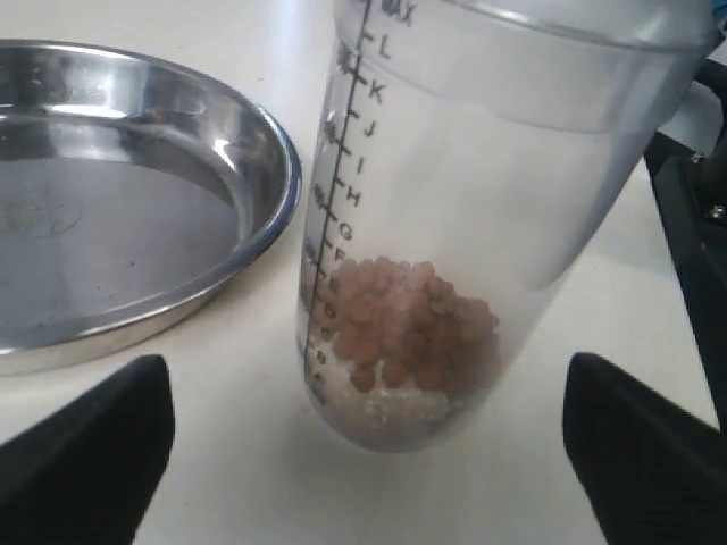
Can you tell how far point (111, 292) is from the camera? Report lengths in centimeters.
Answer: around 24.0 cm
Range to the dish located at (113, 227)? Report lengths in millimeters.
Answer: around 270 mm
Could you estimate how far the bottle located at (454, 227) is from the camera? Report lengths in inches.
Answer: around 5.3 in
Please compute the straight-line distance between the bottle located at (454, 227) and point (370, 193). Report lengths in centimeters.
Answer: around 2.2 cm
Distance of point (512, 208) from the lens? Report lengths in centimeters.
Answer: around 13.1 cm
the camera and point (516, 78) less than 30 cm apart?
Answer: yes
